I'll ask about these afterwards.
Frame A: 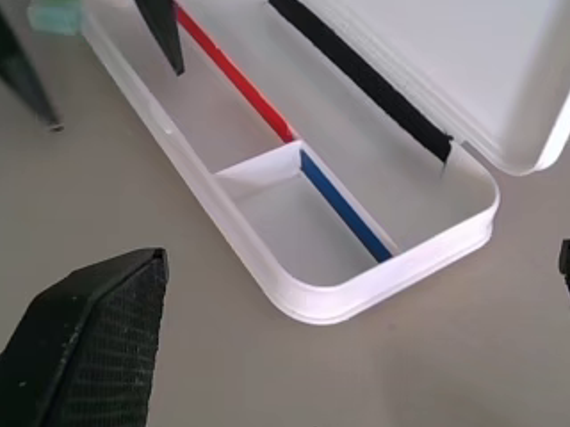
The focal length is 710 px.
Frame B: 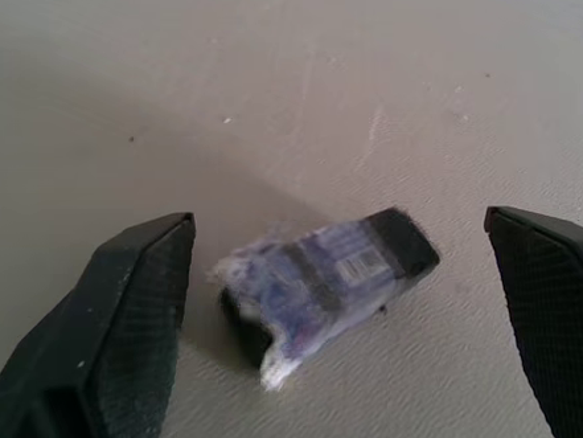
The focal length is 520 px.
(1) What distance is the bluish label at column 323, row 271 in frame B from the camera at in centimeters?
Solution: 10.3
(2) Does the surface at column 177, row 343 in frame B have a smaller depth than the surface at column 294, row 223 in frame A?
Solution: Yes.
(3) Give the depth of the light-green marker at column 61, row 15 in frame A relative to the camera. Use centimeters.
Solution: 31.7
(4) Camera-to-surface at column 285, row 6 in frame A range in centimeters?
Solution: 31.9
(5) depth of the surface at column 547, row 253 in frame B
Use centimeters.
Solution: 8.0
